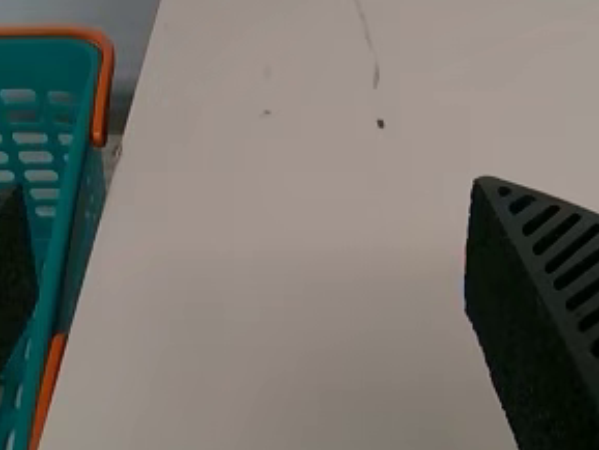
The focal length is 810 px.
Estimate the distance from the camera to pixel (330, 166).
A: 393 millimetres
B: 242 millimetres
Answer:
A: 393 millimetres
the depth at pixel (564, 191)?
A: 383 millimetres
B: 268 millimetres
Answer:
A: 383 millimetres
How much distance separates the camera from pixel (519, 98)?
A: 423 millimetres
B: 655 millimetres
C: 1015 millimetres
D: 273 millimetres
Answer:
A: 423 millimetres
Find the distance between pixel (506, 249) and the camera.
A: 114 millimetres
B: 70 millimetres
C: 186 millimetres
Answer:
A: 114 millimetres
How far apart, point to point, are pixel (506, 249) and pixel (309, 75)?
A: 124 millimetres
B: 202 millimetres
C: 331 millimetres
D: 541 millimetres
Answer:
C: 331 millimetres
Find the real distance, not the image one, between pixel (568, 100) and pixel (330, 166).
A: 279 millimetres
B: 135 millimetres
Answer:
B: 135 millimetres
Which of these two is further from the camera: pixel (253, 299), pixel (309, 75)?
A: pixel (309, 75)
B: pixel (253, 299)
Answer:
A: pixel (309, 75)
